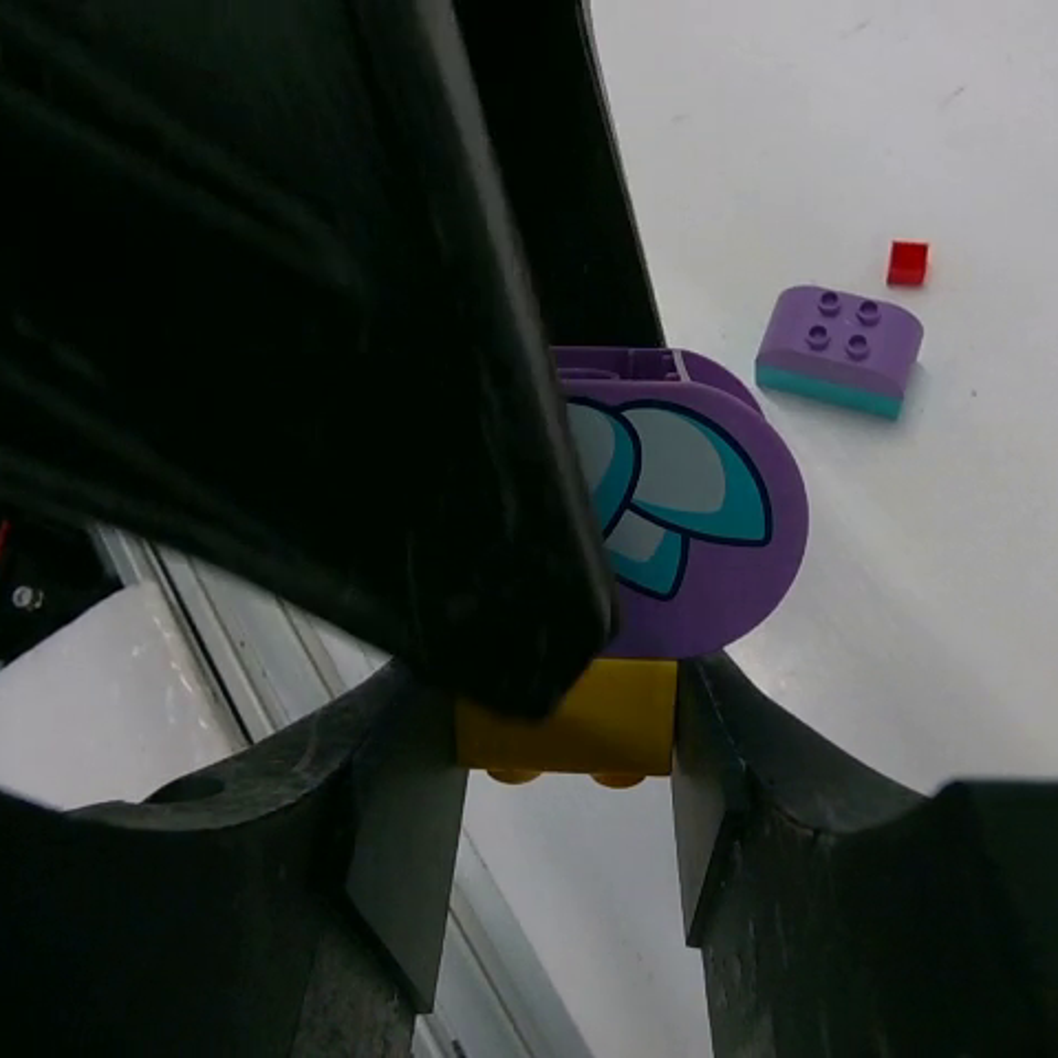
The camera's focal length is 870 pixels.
is the purple-and-teal brick at (843, 355) thinner than 3 cm across
True or false? -> False
Order the purple-and-teal brick at (843, 355) and the purple brick at (706, 532) by distance to the camera: which is closest? -> purple brick
dist the purple-and-teal brick at (843, 355) to the purple brick at (706, 532)? Report lengths in cm. Digits only. -> 25.4
